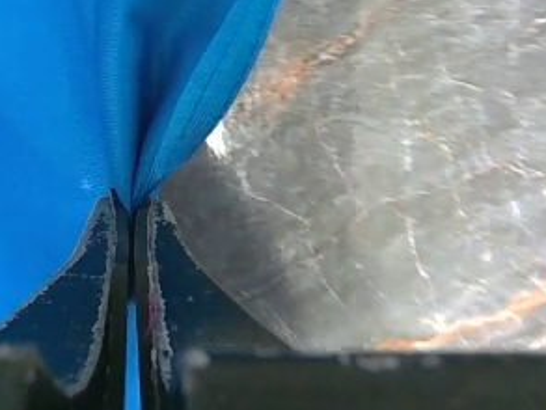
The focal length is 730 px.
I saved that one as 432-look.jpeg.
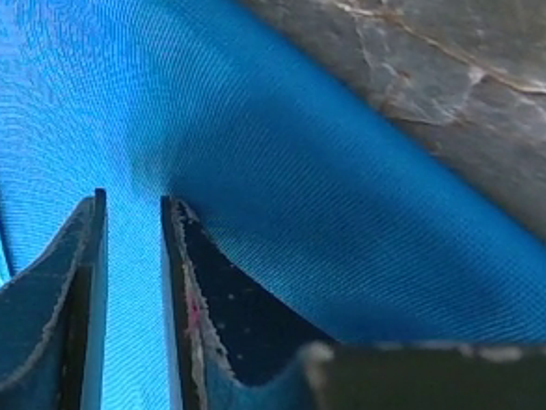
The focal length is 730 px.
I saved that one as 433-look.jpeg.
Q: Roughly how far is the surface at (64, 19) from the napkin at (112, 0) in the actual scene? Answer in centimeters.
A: 1.6 centimetres
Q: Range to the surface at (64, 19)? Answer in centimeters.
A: 12.7 centimetres
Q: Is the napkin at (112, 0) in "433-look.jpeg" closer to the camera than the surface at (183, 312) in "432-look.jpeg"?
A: no
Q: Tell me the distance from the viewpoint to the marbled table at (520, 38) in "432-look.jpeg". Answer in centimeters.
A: 20.6 centimetres
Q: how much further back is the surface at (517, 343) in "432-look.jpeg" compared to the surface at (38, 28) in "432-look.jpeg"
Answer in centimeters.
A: 8.1 centimetres
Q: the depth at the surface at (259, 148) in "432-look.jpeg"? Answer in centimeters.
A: 20.6 centimetres
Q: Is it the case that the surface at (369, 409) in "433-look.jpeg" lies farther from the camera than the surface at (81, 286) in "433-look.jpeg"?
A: no
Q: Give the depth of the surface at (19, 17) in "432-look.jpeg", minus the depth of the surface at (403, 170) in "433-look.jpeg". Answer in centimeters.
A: 6.9 centimetres
